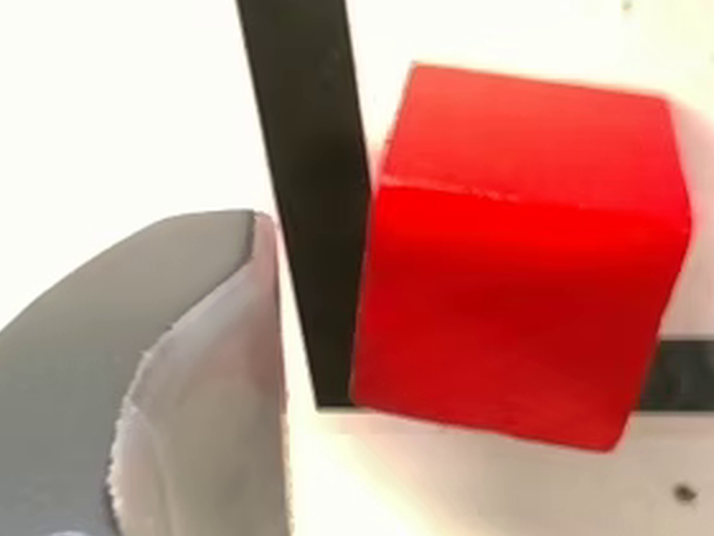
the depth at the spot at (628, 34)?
around 6.1 inches
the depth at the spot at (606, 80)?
around 6.3 inches
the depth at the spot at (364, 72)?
around 6.5 inches
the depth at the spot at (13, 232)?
around 7.6 inches
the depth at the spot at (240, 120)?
around 6.8 inches
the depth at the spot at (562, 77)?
around 6.3 inches
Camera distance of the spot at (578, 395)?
around 5.6 inches
